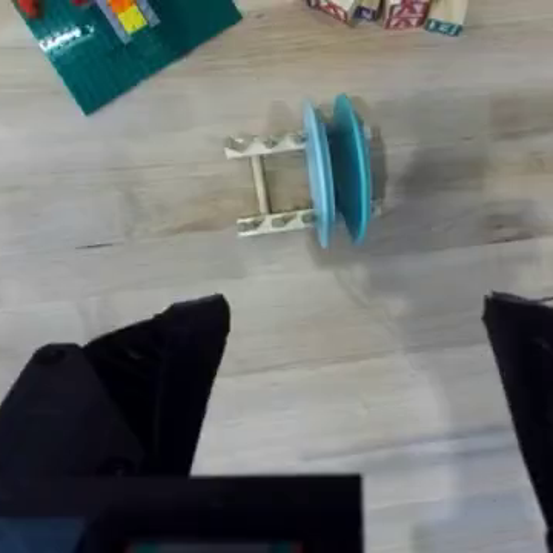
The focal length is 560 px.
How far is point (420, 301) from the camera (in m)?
0.51
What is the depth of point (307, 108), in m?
0.41
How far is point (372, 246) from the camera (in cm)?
50.6
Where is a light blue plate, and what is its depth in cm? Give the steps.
Pixel: (317, 139)
Edges: (313, 104), (327, 245)
Size in the image = √((327 - 313)² + (245 - 104)²) = 142 px
Actual size ≈ 10.1 cm
Distance = focal length × actual size / size in the image = 560 × 10.1 / 142 = 39.8 cm
